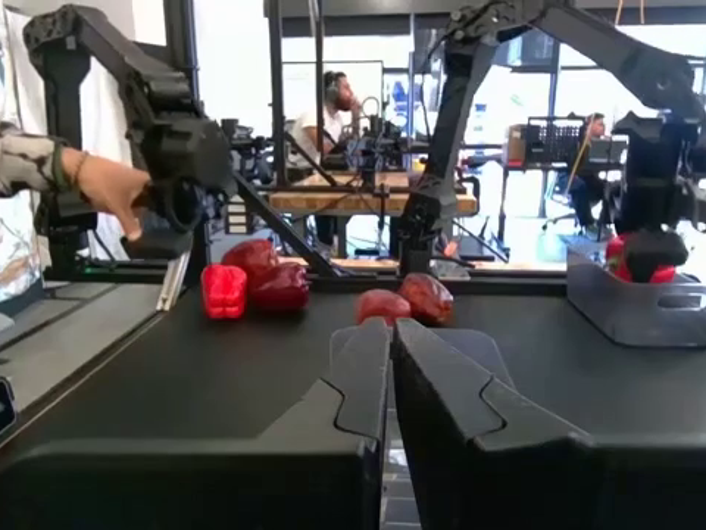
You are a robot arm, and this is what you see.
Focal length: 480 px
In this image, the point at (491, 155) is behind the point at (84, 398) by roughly 3.351 m.
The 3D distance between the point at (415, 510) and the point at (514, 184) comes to 3.811 m.
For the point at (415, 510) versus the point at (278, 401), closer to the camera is the point at (415, 510).
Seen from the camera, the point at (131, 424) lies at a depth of 0.432 m.
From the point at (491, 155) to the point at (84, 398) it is 3.763 m.
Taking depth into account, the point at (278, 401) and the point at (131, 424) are 0.134 m apart.
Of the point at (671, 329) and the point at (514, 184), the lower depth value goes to the point at (671, 329).
